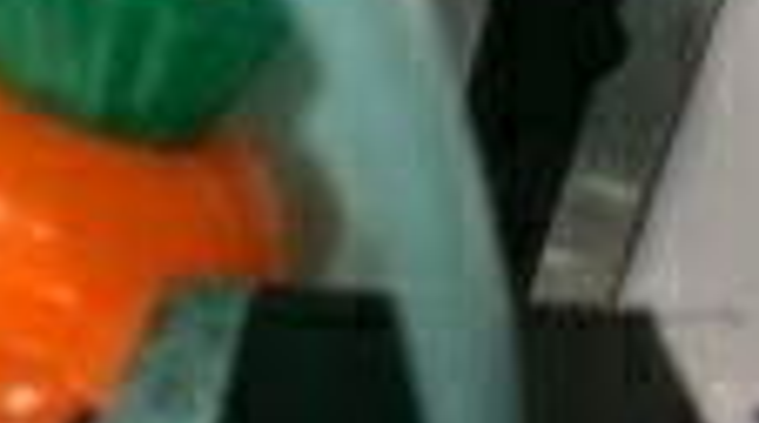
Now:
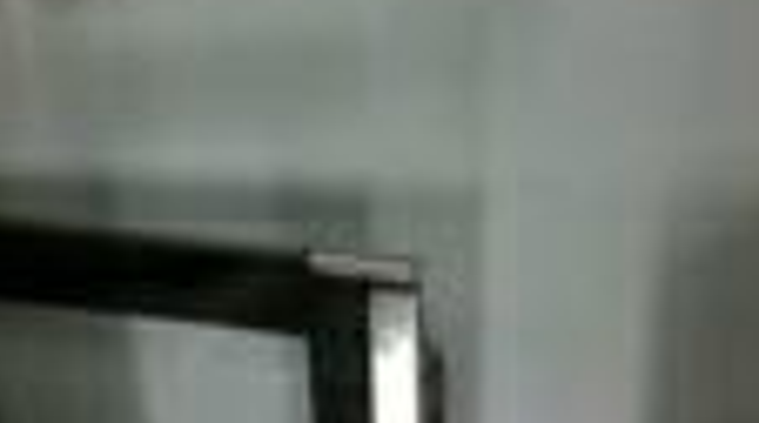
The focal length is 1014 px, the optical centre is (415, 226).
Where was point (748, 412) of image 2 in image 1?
out of view
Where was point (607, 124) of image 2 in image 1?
out of view
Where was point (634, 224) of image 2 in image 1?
out of view
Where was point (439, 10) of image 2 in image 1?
out of view
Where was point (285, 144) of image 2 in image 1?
out of view
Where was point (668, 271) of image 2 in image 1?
out of view
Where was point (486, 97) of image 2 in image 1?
out of view
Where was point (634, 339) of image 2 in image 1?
out of view
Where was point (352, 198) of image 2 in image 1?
out of view
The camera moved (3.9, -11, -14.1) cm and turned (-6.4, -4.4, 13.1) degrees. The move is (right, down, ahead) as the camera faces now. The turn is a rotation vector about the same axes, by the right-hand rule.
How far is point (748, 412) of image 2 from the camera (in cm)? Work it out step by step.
Match in image 1: out of view, so can't triangulate
Estimated depth ≈ 30.8 cm
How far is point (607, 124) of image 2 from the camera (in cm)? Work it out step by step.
Match in image 1: out of view, so can't triangulate
Estimated depth ≈ 26.8 cm
